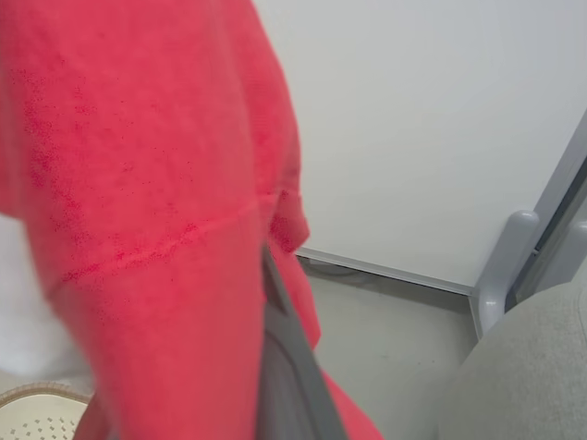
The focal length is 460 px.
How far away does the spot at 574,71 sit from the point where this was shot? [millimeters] Close to 576 millimeters.
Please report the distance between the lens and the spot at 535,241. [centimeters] I'd say 72.2 centimeters.
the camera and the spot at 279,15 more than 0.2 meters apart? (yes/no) yes
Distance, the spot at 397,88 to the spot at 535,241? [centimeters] About 32.3 centimeters apart.
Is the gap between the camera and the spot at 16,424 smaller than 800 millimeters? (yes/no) yes
